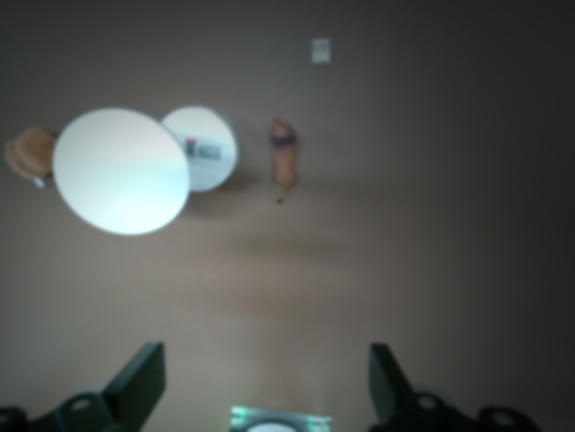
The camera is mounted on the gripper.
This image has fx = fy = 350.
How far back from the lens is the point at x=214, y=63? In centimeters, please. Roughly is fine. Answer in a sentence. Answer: The camera is 49 cm from the point at x=214, y=63.
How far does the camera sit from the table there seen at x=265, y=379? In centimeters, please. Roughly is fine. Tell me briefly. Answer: Roughly 65 cm.
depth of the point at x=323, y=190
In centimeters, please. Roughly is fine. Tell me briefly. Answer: 54 cm or so.
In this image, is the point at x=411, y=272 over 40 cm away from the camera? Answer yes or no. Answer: yes
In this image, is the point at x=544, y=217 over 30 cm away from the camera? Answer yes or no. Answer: yes
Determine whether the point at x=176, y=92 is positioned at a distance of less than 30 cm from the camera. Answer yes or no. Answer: no
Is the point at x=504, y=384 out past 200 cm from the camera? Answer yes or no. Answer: no
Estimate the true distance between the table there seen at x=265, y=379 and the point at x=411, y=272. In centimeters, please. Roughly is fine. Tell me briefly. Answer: Around 34 cm.
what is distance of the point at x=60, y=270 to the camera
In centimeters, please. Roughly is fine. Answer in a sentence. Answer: It's about 59 cm away.
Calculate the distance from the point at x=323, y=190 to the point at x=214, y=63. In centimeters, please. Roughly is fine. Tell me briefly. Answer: Around 24 cm.
